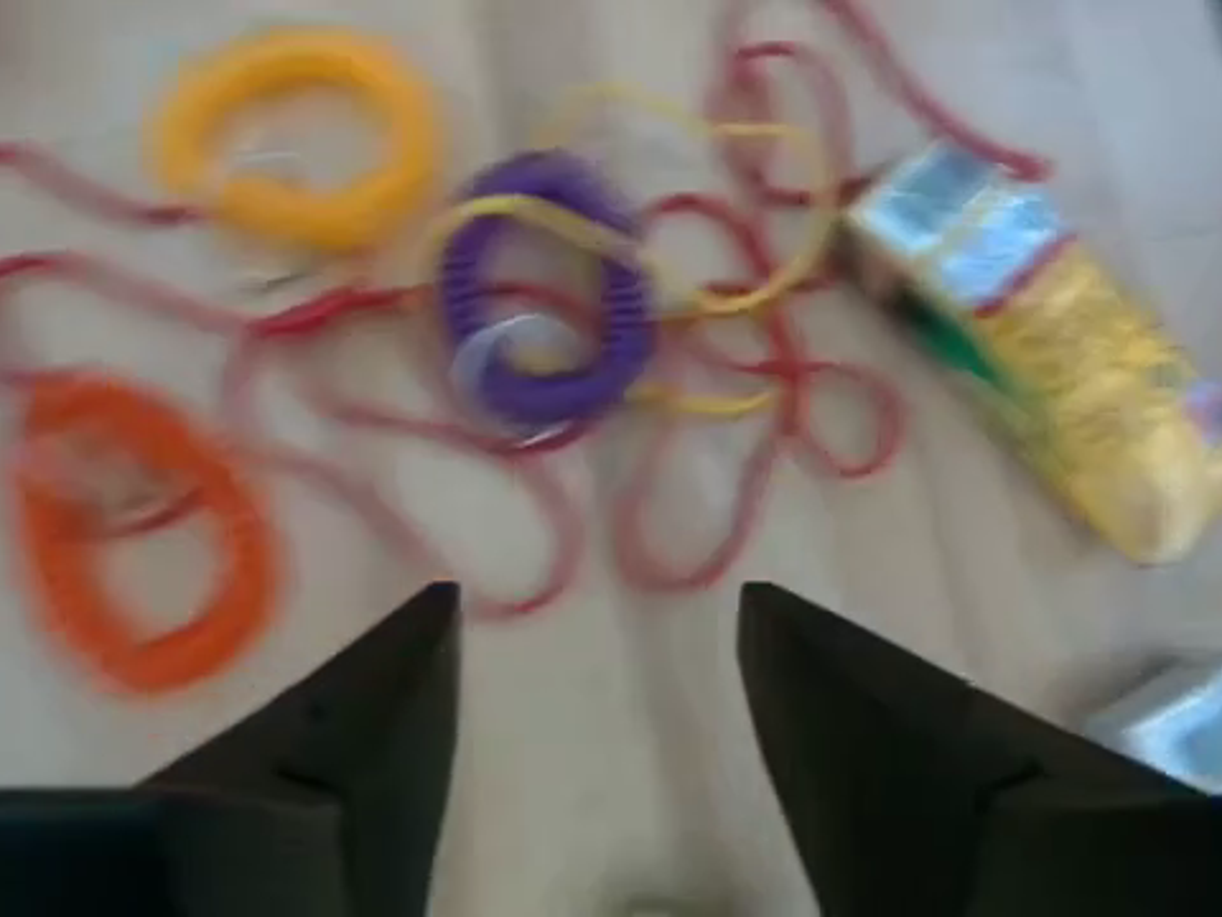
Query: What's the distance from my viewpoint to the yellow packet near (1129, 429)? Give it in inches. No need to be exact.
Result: 6 in
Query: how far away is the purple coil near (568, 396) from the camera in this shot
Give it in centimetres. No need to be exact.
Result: 16 cm
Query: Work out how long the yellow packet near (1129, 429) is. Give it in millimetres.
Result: 94 mm
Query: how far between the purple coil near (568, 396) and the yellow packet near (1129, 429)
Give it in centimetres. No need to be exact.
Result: 11 cm
